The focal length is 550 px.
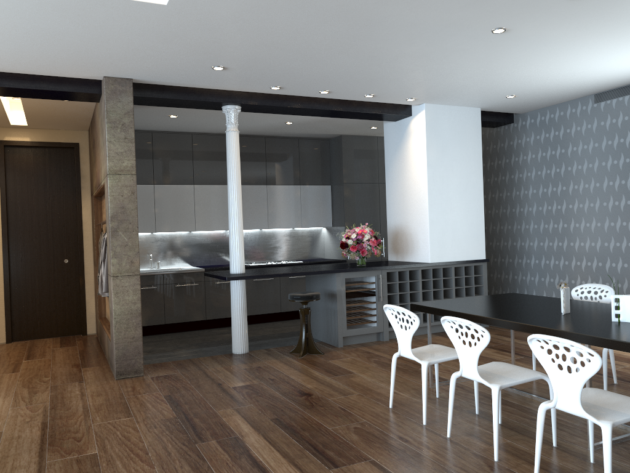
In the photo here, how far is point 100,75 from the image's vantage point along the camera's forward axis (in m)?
5.34

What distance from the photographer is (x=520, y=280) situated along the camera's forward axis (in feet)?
26.4

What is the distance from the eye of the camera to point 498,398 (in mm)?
3238

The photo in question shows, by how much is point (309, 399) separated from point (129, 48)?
3.32 metres

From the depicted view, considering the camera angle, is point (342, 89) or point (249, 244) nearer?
point (342, 89)

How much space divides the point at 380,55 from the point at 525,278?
4465 millimetres

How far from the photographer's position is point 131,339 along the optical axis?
5.46 meters

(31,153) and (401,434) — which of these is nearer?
(401,434)

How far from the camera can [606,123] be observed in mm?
6715

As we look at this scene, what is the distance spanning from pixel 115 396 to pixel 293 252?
504 cm

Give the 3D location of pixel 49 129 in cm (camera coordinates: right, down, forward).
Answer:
(-379, -153, 780)

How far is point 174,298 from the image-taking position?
788 centimetres

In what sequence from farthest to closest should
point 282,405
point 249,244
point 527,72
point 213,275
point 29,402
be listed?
point 249,244 → point 213,275 → point 527,72 → point 29,402 → point 282,405

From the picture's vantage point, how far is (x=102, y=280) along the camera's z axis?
6.17 meters

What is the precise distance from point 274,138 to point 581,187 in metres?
4.65

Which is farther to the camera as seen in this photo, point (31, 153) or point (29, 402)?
point (31, 153)

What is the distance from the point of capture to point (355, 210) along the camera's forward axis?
30.1 feet

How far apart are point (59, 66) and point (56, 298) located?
4.04 m

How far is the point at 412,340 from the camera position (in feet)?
22.2

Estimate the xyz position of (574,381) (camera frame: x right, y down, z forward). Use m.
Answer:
(1.28, 0.72, 2.70)

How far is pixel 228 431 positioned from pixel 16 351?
448 cm

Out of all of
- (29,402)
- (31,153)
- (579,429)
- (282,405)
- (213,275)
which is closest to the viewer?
(579,429)

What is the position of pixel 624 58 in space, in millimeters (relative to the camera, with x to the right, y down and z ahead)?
(3067, -1761, 5412)
